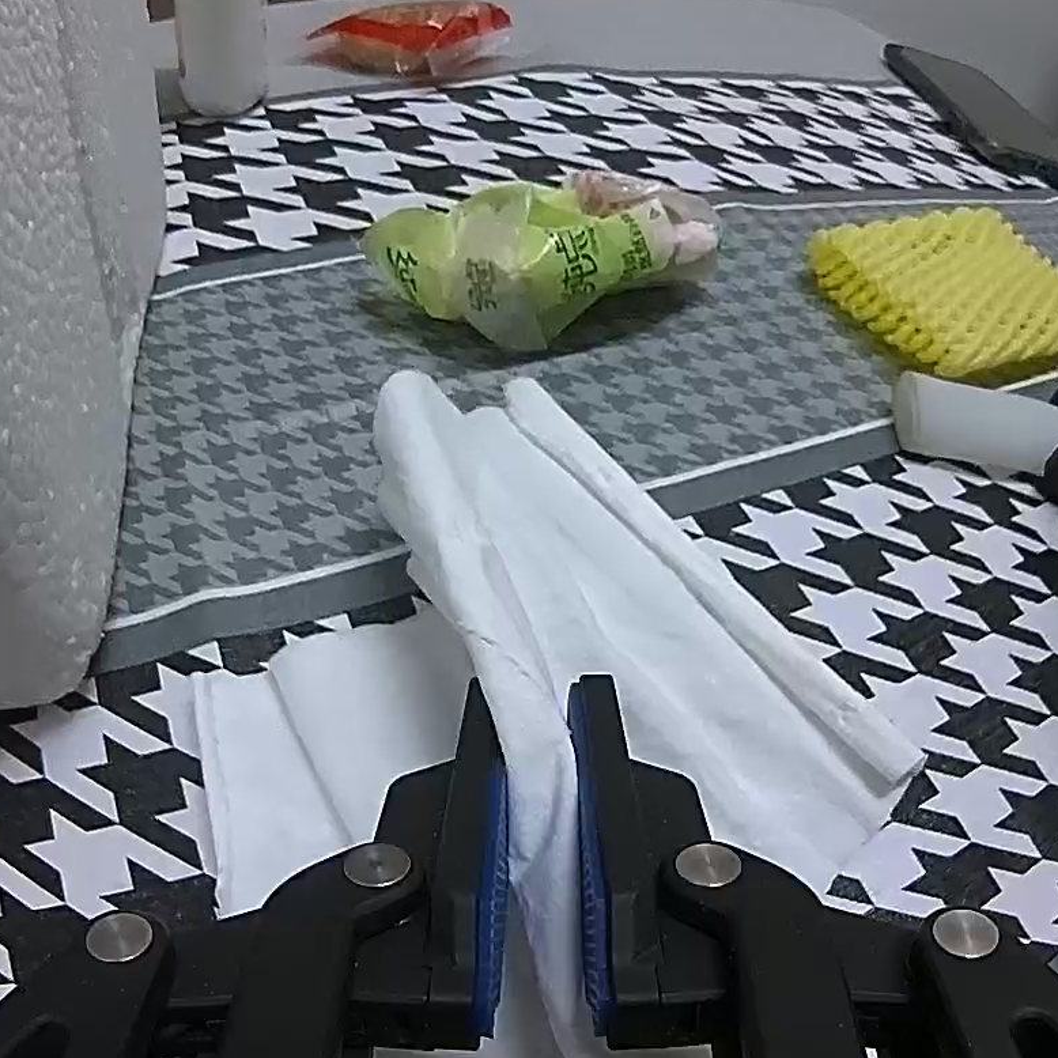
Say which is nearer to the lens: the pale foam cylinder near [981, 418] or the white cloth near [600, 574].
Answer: white cloth
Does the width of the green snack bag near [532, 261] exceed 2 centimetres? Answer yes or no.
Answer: Yes
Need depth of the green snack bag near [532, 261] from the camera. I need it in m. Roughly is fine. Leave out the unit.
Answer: 0.18
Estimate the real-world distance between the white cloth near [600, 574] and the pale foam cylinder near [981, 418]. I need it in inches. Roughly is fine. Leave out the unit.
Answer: 4
